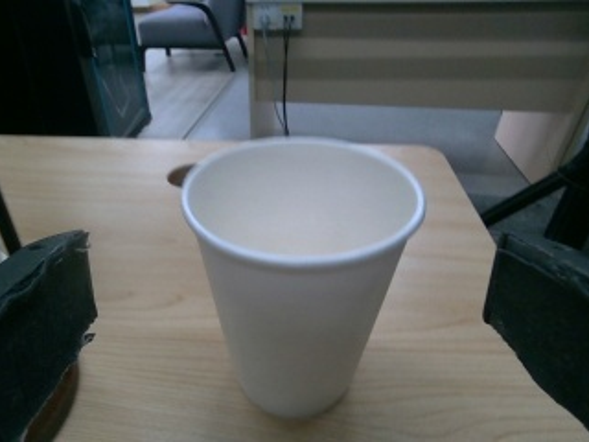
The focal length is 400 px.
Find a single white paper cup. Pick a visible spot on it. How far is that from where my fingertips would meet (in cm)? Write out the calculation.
Where the fingertips would meet: pixel (286, 244), depth ≈ 11.2 cm
Single white paper cup: pixel (304, 277), depth ≈ 11.9 cm
Ahead = object depth - fingertip depth = 11.9 - 11.2 = 0.7 cm
Right of the fingertips ≈ 0.6 cm
Down from the fingertips ≈ 1.0 cm
Straight-line distance = sqrt(ahead^2 + right^2 + down^2) = sqrt(0.7^2 + 0.6^2 + 1.0^2) = 1.4 cm
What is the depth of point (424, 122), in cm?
228.4
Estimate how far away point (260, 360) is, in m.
0.162
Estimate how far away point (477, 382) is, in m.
0.200
